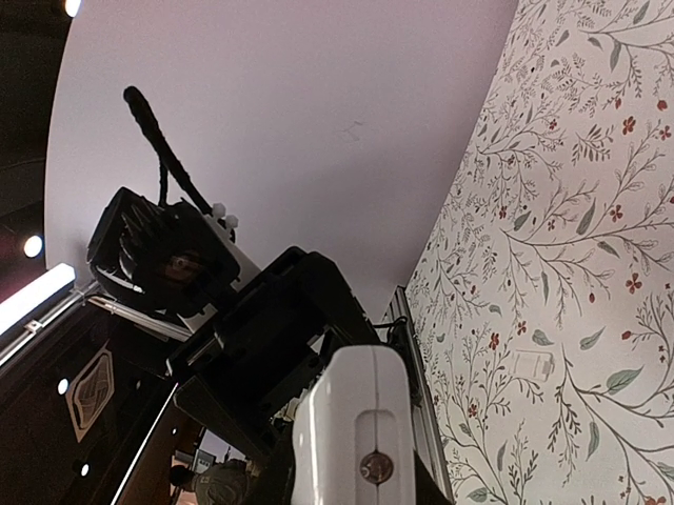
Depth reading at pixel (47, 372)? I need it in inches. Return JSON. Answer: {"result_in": 100.4}
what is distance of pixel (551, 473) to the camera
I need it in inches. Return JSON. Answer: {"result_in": 7.7}
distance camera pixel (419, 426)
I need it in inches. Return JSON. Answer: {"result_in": 17.2}
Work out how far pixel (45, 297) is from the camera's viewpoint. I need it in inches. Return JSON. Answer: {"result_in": 24.1}
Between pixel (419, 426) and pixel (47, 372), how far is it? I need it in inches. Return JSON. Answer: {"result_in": 146.7}
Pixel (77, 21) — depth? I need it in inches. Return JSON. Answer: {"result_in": 22.2}
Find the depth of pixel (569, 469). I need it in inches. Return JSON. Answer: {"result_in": 7.2}
